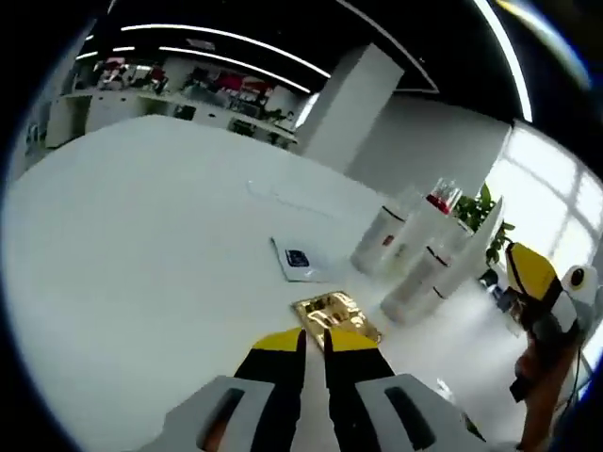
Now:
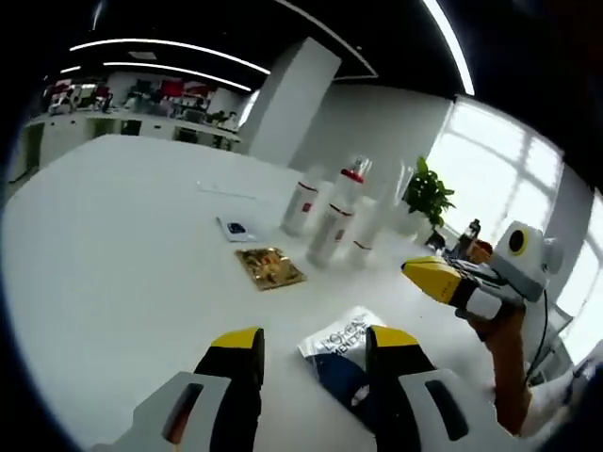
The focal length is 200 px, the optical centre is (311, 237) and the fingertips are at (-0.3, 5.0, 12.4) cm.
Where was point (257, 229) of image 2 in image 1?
[322, 260]
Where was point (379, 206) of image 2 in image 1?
[470, 251]
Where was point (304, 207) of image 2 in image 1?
[386, 240]
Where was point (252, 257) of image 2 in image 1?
[317, 310]
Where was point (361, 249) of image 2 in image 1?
[438, 297]
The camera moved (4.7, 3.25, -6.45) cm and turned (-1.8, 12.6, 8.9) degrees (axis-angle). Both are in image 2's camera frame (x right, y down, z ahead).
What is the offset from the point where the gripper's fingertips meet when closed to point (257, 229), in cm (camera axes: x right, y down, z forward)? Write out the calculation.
Match in image 1: (322, 260)
Lens distortion: small
With the camera's turn undone = (322, 260) rotated by (1.8, -12.6, -8.9) degrees = (281, 255)
Parallax in y = 255 - 229 = 26 px
Pixels from centre = 255 - 237 = 18 px
Depth = (focal length × move down - pixels from centre × move ahead) / parallax = (200 × 3.25 - 18 × (-6.45)) / 26 = (650 - (-116.1)) / 26 = 766.1 / 26 = 29.5 cm
Right of the camera ≈ -8.1 cm
Down from the camera ≈ -1.3 cm
From the fingertips = (right, down, depth) - fingertips = (-8.1, -1.3, 29.5) - (-0.3, 5.0, 12.4) = (-7.8, -6.3, 17.1) cm
Between the fingers? no
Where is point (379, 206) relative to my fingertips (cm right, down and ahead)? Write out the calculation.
Match in image 1: (470, 251)
Lens distortion: too large to triangulate
Estimated depth ≈ 29.3 cm
Right of the camera ≈ 10.5 cm
Down from the camera ≈ -4.8 cm
From the fingertips = (right, down, depth) - fingertips = (10.5, -4.8, 29.3) - (-0.3, 5.0, 12.4) = (10.8, -9.8, 16.9) cm
Between the fingers? no
